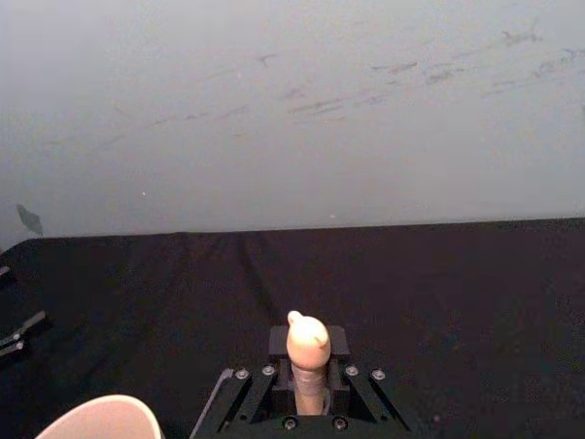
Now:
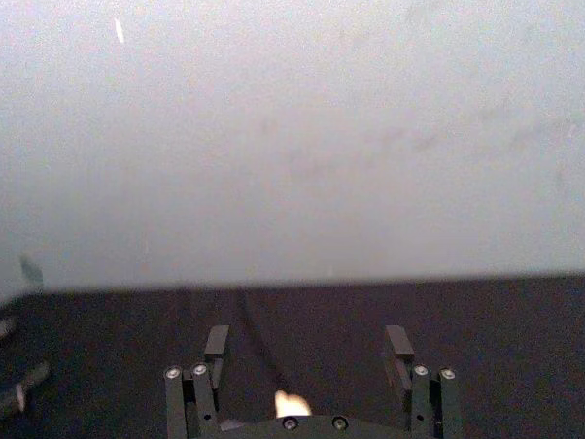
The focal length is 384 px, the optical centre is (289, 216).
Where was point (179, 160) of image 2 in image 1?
[173, 98]
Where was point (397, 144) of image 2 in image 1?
[407, 76]
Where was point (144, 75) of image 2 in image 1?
[131, 0]
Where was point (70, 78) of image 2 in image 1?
[50, 4]
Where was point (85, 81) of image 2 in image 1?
[67, 8]
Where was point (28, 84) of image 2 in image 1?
[5, 11]
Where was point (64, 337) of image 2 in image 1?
[65, 282]
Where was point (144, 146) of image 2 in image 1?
[135, 82]
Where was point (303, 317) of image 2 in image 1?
[304, 261]
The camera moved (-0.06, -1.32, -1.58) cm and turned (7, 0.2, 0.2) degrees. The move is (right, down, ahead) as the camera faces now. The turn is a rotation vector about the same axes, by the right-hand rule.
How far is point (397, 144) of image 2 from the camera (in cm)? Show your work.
Match in image 1: (407, 76)
Lens distortion: small
With the camera's turn undone = (407, 76) rotated by (-7, -0.2, -0.2) degrees = (401, 127)
Shift in y = 127 - 144 = -17 px
Pixels from centre = 127 - 216 = -89 px
Depth = (focal length * move down - pixels from centre * move ahead) / shift = (384 * (-1.32) - (-89) * (-1.58)) / (-17) = (-506.88 - 140.62) / (-17) = -647.5 / (-17) = 38.1 cm
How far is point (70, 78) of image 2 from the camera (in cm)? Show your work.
Match in image 1: (50, 4)
Lens distortion: small
With the camera's turn undone = (50, 4) rotated by (-7, -0.2, -0.2) degrees = (61, 62)
Shift in y = 62 - 78 = -16 px
Pixels from centre = 62 - 216 = -154 px
Depth = (focal length * move down - pixels from centre * move ahead) / shift = (384 * (-1.32) - (-154) * (-1.58)) / (-16) = (-506.88 - 243.32) / (-16) = -750.2 / (-16) = 46.9 cm
